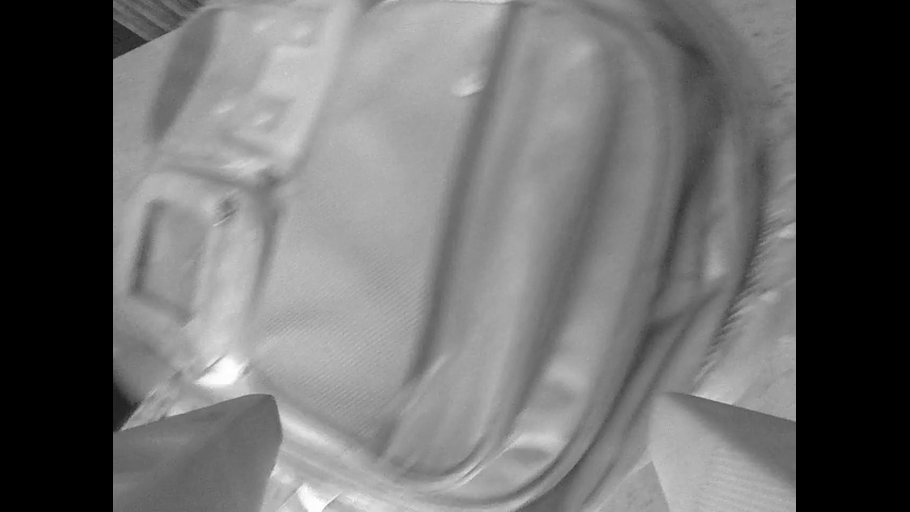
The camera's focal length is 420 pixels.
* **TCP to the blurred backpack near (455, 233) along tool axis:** 10 centimeters.
